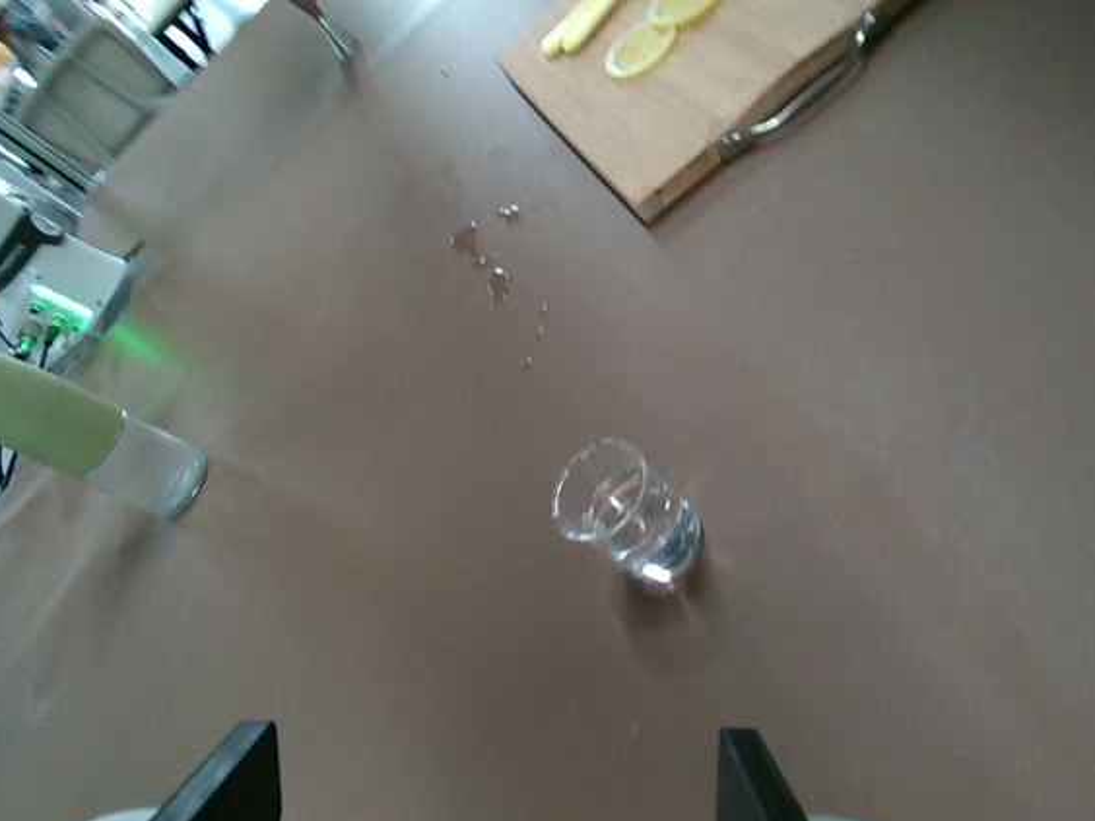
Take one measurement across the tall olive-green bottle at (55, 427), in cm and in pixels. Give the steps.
Physical size ~ 6.9 cm
Opposite edges: (39, 462), (75, 384)
Size in pixels = sqrt((75 - 39)**2 + (462 - 384)**2) = 86 px
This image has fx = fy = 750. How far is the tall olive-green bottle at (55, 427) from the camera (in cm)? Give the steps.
Distance = focal length * physical size / size in pixels = 750 * 6.9 / 86 = 60.2 cm
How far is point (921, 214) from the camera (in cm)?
36.9
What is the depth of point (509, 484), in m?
0.449
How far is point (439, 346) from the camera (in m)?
0.559
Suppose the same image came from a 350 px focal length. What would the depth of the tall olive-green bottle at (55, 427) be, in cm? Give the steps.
Distance = focal length * physical size / size in pixels = 350 * 6.9 / 86 = 28.1 cm
